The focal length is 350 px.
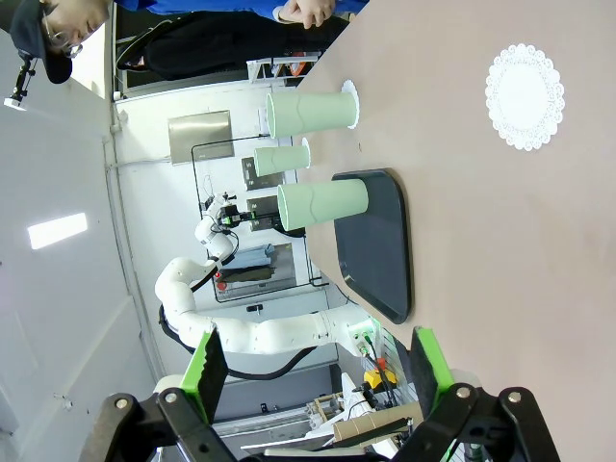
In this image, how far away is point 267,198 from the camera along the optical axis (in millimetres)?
4355

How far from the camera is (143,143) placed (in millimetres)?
3881

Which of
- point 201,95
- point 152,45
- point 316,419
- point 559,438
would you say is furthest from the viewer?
point 201,95

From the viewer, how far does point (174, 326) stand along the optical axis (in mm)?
1063

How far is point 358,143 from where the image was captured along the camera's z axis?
64.4 cm

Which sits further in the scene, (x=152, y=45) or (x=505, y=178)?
(x=152, y=45)

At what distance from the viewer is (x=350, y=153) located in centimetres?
69.5

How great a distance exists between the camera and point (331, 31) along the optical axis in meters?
2.193

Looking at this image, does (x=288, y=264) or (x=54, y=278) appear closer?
(x=54, y=278)

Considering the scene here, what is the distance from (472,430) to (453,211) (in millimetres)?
353

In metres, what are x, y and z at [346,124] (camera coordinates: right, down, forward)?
(0.067, -0.227, 0.643)

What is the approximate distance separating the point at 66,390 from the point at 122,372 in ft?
3.936

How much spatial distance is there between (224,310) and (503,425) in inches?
179.82

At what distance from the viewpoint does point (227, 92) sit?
4.054 m

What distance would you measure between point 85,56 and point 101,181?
5.264ft

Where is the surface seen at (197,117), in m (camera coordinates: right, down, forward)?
(-1.409, -1.553, 4.002)

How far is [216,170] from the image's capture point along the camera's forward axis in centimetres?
415.2

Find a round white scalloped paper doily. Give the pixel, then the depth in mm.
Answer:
(355, 93), 605 mm
